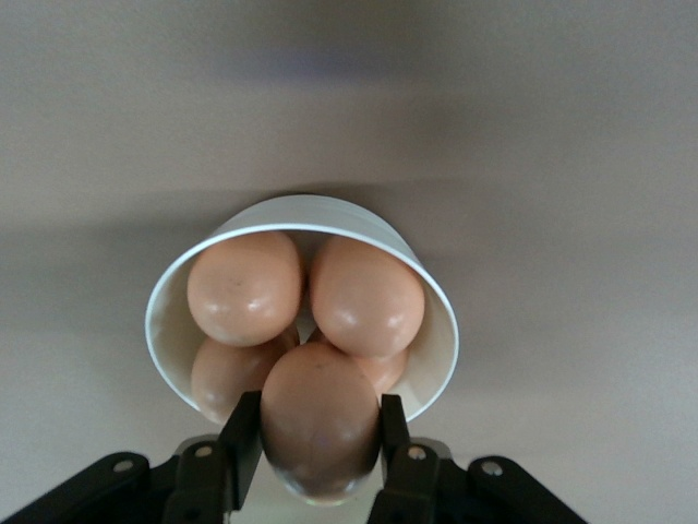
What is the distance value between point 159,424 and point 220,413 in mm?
131

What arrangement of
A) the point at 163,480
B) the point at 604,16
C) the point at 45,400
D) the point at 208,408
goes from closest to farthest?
the point at 163,480
the point at 604,16
the point at 208,408
the point at 45,400

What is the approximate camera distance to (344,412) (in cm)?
13.2

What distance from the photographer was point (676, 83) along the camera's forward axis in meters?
0.151

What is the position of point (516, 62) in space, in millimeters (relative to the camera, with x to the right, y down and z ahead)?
(58, -70, 147)

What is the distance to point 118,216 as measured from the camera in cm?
18.1

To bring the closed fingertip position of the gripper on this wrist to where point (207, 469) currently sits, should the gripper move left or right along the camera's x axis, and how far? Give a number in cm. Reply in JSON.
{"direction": "left", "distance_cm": 2.7}

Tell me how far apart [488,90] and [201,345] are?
15.5 cm

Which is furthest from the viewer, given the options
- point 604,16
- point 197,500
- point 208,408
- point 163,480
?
point 208,408

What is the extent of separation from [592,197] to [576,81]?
2.00 inches

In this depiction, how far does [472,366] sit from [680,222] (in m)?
0.121

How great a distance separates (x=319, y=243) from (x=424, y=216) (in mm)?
47

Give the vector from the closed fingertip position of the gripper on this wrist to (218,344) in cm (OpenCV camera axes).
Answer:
(-4.3, -2.7, 0.6)

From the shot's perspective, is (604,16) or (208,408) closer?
(604,16)

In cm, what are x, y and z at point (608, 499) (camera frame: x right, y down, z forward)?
(20.2, 18.6, 33.0)

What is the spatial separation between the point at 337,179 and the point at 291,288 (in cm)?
5.0

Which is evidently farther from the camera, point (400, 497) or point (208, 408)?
point (208, 408)

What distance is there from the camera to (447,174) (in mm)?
171

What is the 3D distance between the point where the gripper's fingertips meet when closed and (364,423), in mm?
34

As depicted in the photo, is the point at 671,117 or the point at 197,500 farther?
the point at 671,117

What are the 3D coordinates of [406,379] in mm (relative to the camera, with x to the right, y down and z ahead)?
(25, 52, 191)

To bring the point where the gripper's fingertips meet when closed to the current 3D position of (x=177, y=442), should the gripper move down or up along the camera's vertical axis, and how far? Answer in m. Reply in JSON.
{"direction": "down", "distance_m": 0.061}

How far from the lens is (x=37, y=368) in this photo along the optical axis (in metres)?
0.238

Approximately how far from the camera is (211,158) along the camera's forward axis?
166 mm

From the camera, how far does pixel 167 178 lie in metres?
0.171

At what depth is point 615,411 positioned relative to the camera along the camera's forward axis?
0.865 ft

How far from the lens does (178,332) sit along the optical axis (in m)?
0.173
